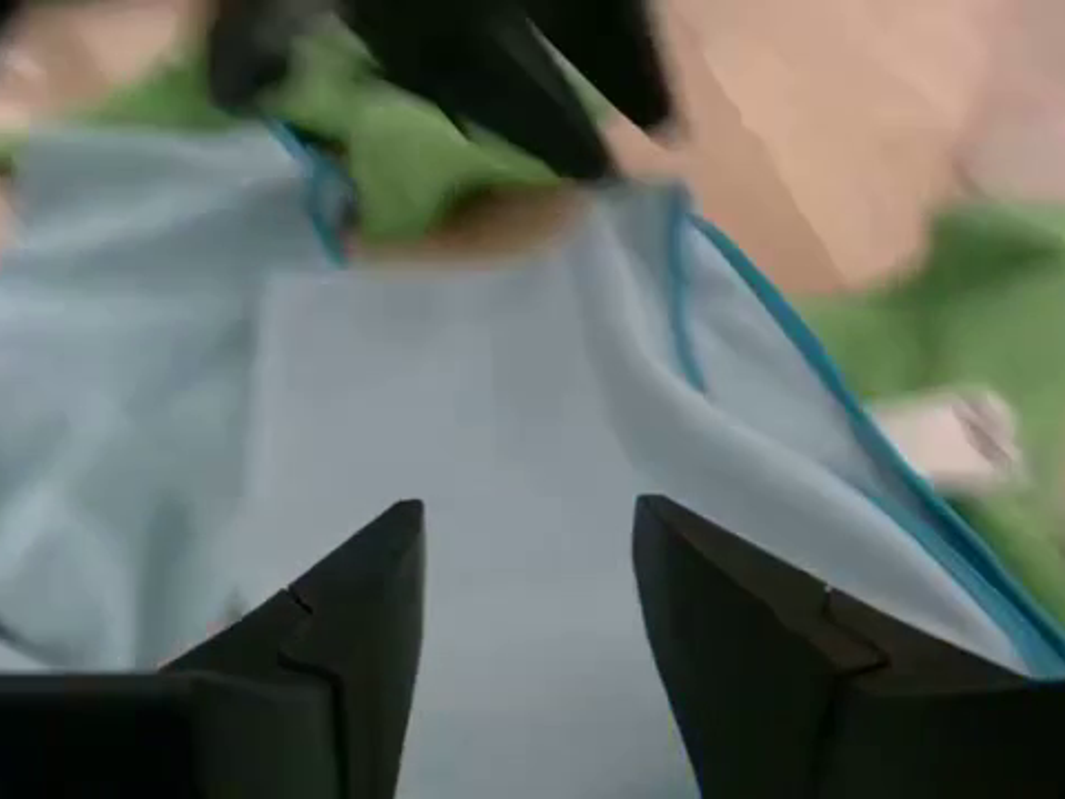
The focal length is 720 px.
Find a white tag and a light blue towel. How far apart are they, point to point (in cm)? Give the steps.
White tag: at (950, 429), depth ≈ 17.9 cm
Light blue towel: at (185, 391), depth ≈ 24.3 cm
Offset across the image ≈ 21.7 cm
Depth offset = 24.3 - 17.9 = 6.4 cm
Total distance = √(offset across the image² + depth offset²) = √(21.7² + 6.4²) = 22.6 cm
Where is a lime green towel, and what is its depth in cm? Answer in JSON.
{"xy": [999, 318], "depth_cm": 22.3}
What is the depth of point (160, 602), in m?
0.206
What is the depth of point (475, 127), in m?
0.213
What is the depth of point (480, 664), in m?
0.179
